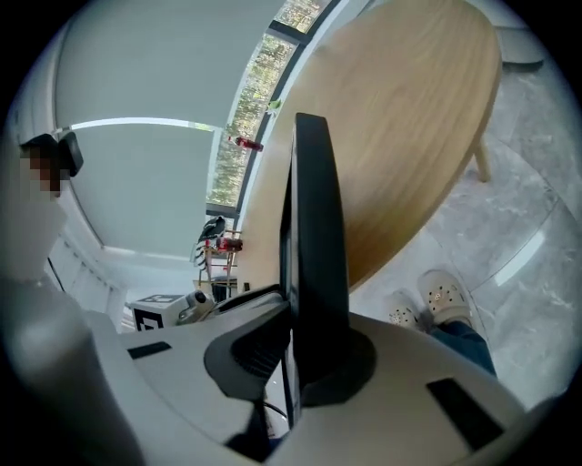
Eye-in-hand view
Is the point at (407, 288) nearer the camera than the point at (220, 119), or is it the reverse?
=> The point at (407, 288)
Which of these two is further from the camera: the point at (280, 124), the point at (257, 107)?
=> The point at (257, 107)
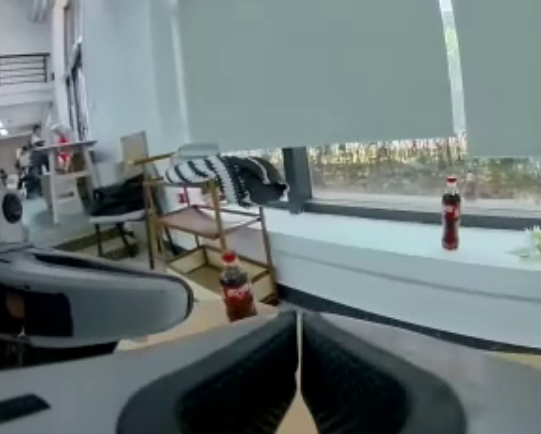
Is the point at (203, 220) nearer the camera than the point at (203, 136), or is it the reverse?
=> The point at (203, 220)
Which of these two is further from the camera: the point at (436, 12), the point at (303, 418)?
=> The point at (436, 12)
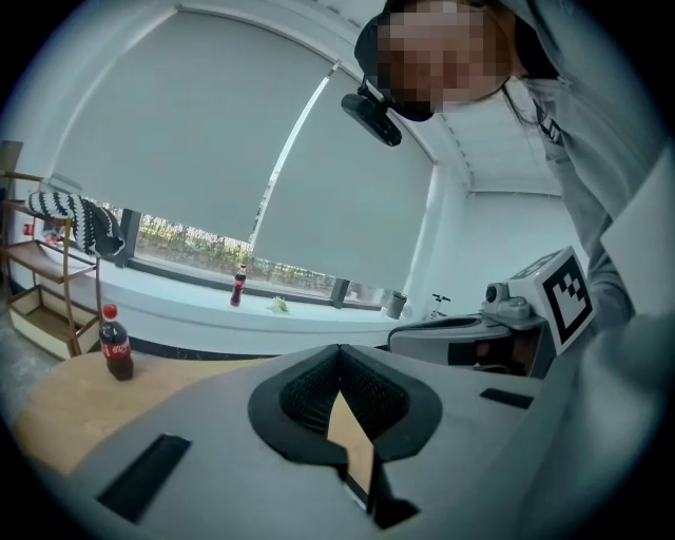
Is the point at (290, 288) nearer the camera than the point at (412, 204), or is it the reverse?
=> The point at (290, 288)
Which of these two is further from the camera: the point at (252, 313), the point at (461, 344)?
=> The point at (252, 313)
